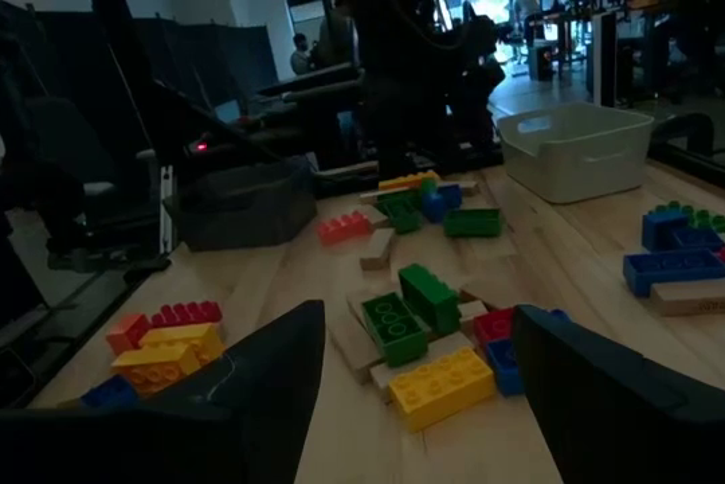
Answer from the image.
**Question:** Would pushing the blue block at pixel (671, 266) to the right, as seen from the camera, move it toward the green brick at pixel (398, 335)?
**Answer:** no

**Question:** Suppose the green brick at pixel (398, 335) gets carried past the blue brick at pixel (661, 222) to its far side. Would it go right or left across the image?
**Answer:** right

